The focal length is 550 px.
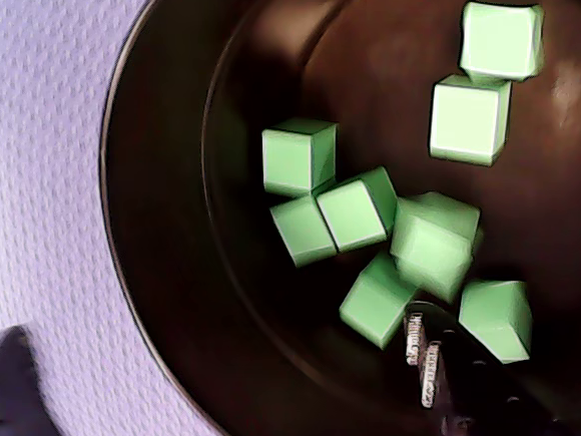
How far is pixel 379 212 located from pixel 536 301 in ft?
0.21

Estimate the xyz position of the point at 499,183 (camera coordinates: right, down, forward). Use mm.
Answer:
(66, -11, 165)

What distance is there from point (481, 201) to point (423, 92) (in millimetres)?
40

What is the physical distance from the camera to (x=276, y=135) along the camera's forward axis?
0.17 metres

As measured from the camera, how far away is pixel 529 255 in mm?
168

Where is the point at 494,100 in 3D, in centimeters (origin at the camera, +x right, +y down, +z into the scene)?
(5.7, -3.3, 14.3)

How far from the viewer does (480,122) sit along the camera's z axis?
0.15m

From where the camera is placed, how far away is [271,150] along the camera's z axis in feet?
0.56

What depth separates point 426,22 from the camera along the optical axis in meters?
0.16

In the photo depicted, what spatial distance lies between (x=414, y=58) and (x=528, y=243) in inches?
2.79

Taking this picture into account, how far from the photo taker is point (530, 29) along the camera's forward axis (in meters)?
0.13

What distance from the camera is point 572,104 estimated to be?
150 mm

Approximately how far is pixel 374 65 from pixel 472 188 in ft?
0.17

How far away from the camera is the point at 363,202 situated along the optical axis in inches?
6.39

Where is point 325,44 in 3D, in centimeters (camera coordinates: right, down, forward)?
(1.1, -5.7, 17.3)

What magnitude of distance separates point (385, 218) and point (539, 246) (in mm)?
54

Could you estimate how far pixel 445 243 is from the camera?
0.16 metres

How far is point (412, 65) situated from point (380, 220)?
0.05m
